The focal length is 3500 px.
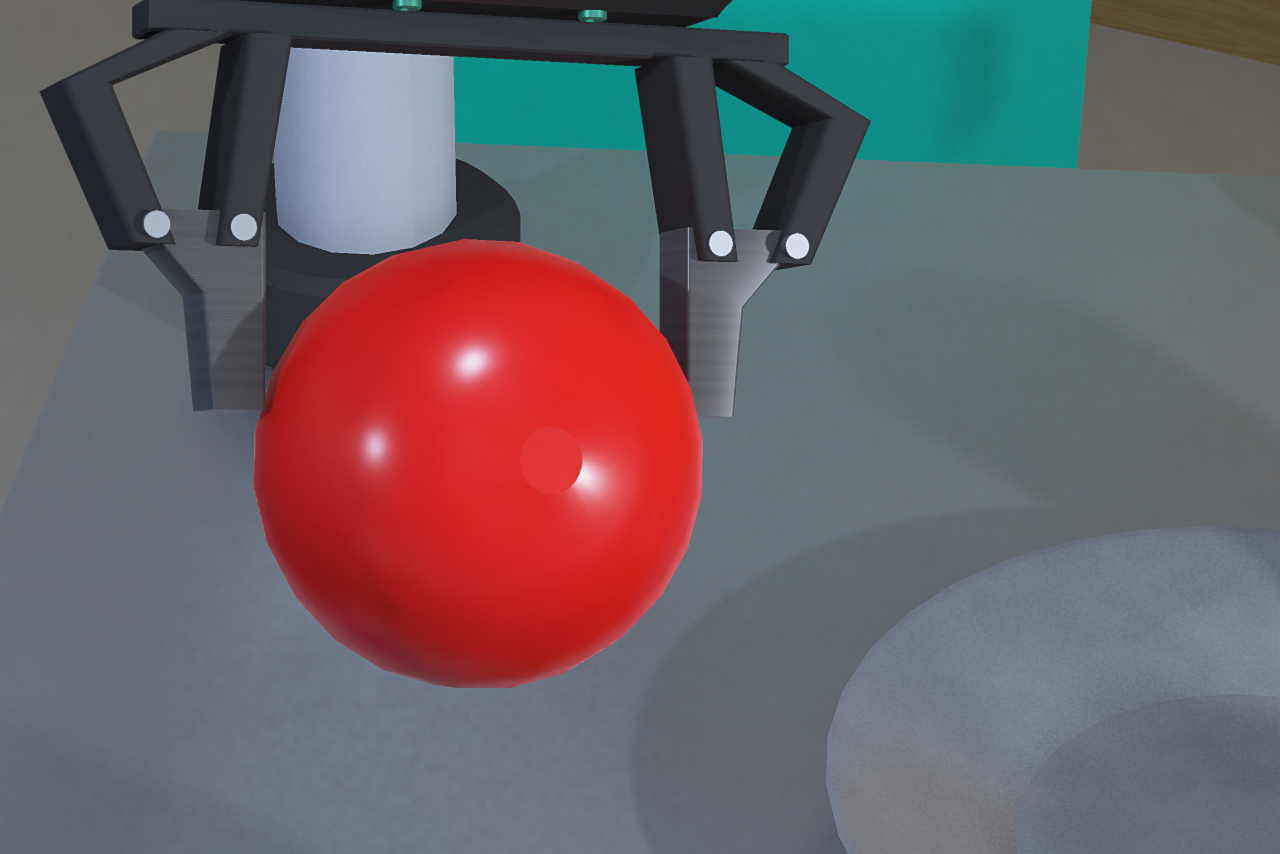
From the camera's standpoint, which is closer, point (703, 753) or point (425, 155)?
point (703, 753)

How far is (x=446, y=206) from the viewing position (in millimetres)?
1008

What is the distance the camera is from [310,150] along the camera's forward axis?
3.230ft

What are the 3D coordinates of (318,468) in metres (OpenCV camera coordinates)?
(-0.053, 0.007, 0.582)

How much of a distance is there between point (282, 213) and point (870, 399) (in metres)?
0.177

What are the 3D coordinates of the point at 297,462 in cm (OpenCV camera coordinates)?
(-5.7, 0.6, 58.5)

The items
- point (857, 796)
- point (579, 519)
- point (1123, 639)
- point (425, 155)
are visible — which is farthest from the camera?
point (425, 155)

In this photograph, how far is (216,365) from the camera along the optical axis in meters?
0.592

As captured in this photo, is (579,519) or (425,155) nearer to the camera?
(579,519)

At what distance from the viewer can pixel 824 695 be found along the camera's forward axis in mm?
881

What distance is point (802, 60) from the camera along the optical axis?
2257 mm

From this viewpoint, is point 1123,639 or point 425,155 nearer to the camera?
point 1123,639

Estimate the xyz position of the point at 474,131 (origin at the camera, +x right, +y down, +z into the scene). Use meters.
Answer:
(-0.109, -0.194, 2.301)

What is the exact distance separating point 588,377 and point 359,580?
51 millimetres

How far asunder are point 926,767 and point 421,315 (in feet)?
0.952

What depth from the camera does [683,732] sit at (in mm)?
867

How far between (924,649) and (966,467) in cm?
11.9

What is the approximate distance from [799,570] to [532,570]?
0.353 meters

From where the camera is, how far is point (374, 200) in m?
0.989

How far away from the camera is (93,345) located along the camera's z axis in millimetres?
1021

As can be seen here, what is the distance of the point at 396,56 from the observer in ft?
3.175

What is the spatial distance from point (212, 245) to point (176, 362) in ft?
1.398

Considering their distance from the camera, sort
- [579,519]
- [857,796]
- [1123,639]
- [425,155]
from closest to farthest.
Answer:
[579,519] → [857,796] → [1123,639] → [425,155]
